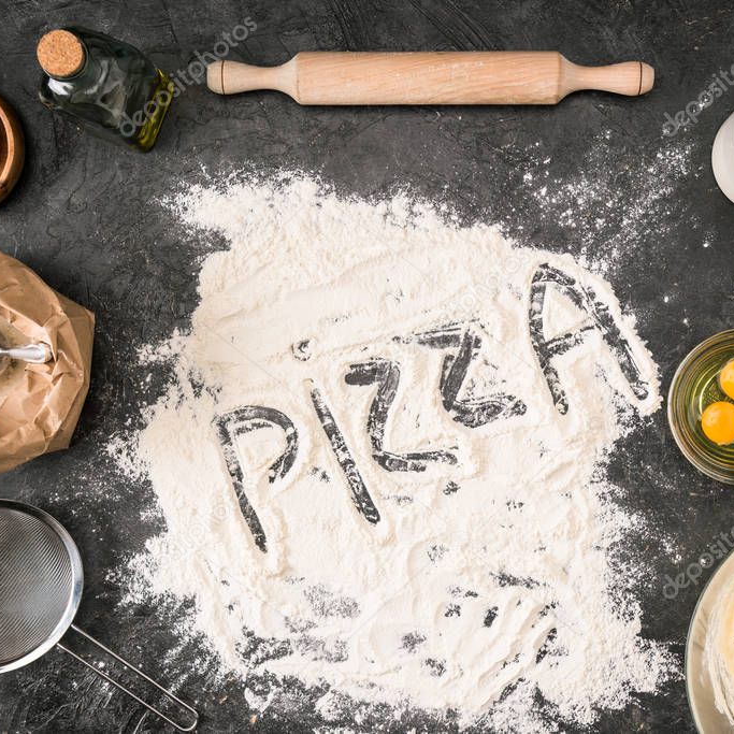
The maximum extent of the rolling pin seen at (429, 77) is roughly 39.0 centimetres.
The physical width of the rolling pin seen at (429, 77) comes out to 4.3 centimetres.
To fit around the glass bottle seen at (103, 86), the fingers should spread 7.7 centimetres.
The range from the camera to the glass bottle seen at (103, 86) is 70.6 centimetres.
